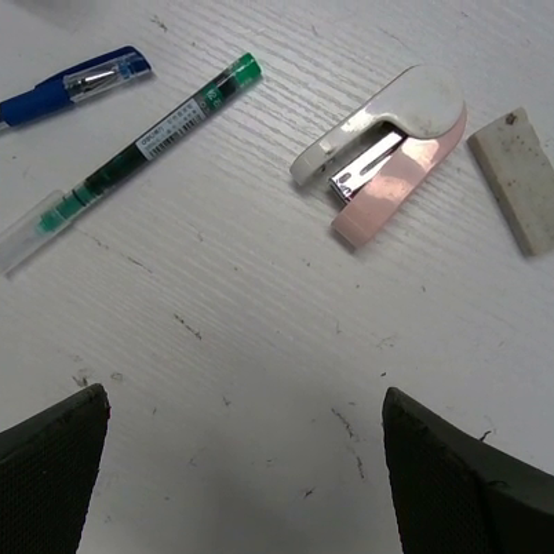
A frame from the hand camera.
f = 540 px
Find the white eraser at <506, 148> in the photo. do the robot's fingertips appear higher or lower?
The robot's fingertips are lower in the photo.
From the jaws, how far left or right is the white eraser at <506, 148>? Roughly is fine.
10 centimetres right to line up with the white eraser at <506, 148>.
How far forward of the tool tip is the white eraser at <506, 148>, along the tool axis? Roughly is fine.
Estimated 11 centimetres.
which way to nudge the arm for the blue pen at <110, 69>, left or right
My answer: left.
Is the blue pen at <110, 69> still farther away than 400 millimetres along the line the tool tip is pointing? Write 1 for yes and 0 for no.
0
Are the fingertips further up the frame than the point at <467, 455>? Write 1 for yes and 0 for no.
1.
